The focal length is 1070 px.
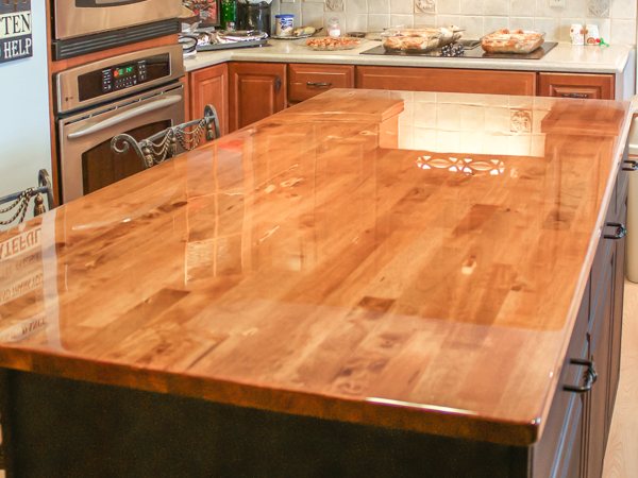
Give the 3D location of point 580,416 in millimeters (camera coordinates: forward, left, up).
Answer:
(2035, -495, -337)

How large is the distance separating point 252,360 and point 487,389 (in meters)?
0.30

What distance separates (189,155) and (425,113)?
90cm

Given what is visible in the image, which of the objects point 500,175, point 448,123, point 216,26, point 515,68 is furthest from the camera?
point 216,26

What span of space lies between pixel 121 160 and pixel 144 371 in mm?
2612

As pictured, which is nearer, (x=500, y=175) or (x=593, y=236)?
(x=593, y=236)

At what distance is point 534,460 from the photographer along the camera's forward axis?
137 cm

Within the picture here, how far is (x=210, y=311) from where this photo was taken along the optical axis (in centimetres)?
155

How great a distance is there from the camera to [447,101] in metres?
3.52

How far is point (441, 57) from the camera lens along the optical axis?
15.8 ft

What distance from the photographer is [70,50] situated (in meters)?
3.50

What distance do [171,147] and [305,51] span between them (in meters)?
2.32

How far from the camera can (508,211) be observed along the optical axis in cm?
211

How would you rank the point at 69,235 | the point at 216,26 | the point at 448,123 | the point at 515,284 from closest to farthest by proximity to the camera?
the point at 515,284 → the point at 69,235 → the point at 448,123 → the point at 216,26

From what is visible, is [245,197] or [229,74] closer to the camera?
[245,197]

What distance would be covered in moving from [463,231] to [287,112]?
1347 mm

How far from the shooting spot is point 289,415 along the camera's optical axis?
4.69ft

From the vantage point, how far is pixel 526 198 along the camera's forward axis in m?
2.21

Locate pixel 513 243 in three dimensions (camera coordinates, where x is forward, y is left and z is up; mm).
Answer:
(1889, -341, -8)

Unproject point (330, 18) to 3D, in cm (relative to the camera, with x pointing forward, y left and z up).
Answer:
(566, -6, 116)

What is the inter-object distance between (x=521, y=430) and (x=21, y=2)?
96.7 inches

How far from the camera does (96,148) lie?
3719 millimetres

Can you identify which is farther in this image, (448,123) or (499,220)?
(448,123)
